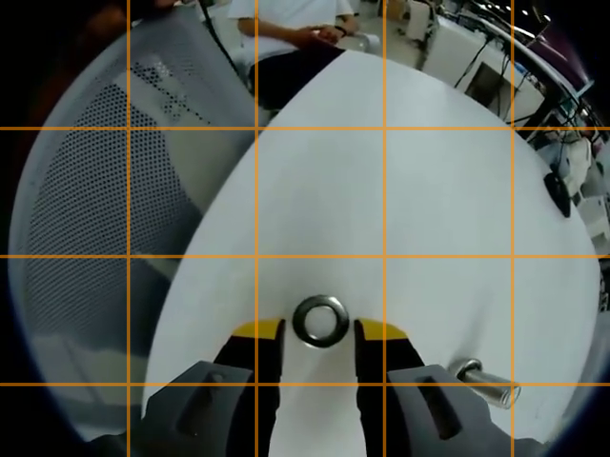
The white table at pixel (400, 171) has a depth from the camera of 0.152 m.
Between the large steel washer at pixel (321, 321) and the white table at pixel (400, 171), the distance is 0.130 m.
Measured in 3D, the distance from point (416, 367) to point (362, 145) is 0.164 m.
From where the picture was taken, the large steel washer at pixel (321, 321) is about 0.119 m away.
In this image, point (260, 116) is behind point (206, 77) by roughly 0.056 m.
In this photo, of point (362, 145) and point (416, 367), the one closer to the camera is point (416, 367).
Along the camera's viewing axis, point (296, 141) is 0.163 m out.
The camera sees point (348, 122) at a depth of 0.169 m.
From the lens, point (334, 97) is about 0.182 m away.
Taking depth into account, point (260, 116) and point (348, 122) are 0.085 m apart.
